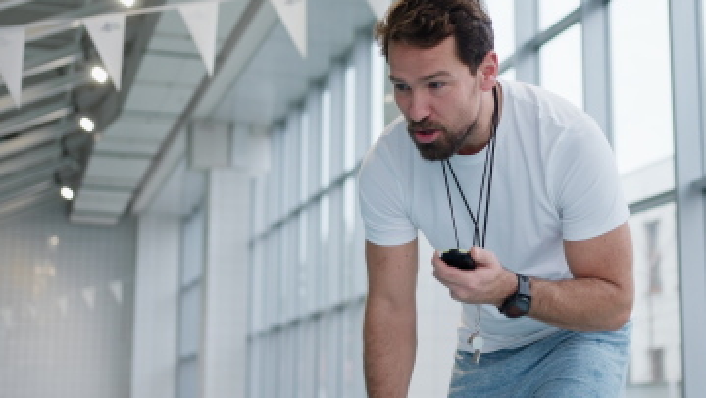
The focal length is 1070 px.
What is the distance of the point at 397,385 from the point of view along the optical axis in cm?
200

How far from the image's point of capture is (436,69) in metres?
1.72

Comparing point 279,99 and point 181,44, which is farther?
point 279,99

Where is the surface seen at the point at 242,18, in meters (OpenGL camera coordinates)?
(-1.08, 1.76, -10.66)

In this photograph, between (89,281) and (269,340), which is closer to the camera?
(269,340)

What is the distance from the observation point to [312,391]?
494 inches

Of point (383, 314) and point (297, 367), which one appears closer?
point (383, 314)

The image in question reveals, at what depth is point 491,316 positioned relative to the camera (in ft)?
6.55

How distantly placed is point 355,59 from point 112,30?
4779 mm

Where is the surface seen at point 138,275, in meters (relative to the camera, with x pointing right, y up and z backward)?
(-4.04, -1.45, -20.65)

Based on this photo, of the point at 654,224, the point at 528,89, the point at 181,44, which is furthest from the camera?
the point at 181,44

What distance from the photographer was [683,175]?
5.52 m

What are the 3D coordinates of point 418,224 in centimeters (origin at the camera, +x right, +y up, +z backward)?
(12, -5, -203)

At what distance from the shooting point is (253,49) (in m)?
11.6

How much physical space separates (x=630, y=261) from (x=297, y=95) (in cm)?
1201

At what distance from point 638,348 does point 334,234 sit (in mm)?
5918

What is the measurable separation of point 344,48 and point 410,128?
10.2m

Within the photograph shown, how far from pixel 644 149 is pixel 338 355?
607 cm

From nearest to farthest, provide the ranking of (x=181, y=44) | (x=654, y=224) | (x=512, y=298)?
1. (x=512, y=298)
2. (x=654, y=224)
3. (x=181, y=44)

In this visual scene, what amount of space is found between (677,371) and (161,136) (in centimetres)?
995

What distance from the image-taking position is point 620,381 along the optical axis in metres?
1.89

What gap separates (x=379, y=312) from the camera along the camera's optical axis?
6.65ft

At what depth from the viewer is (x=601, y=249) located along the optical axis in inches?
69.4
